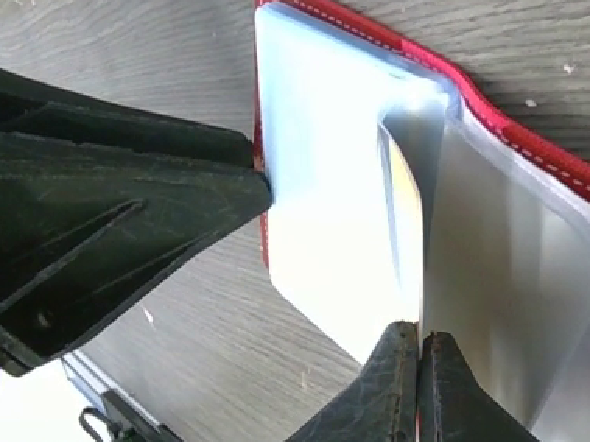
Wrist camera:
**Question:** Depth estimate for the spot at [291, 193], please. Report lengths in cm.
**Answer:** Approx. 20.6 cm.

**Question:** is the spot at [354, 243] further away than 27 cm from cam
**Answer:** No.

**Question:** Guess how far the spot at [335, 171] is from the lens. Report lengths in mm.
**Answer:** Approx. 187 mm.

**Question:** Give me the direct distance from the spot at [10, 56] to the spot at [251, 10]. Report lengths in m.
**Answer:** Approx. 0.348 m.

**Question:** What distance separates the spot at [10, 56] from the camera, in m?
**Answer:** Approx. 0.513 m.

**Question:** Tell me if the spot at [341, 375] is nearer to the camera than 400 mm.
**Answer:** Yes.

